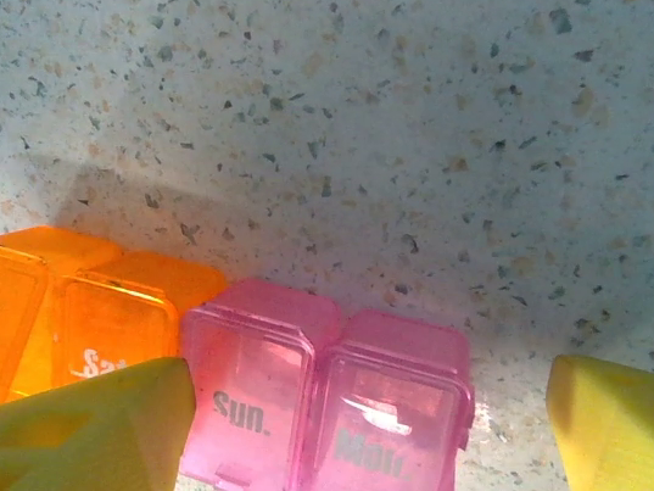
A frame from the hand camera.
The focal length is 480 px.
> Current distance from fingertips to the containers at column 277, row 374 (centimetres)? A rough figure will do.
Approx. 2 cm.
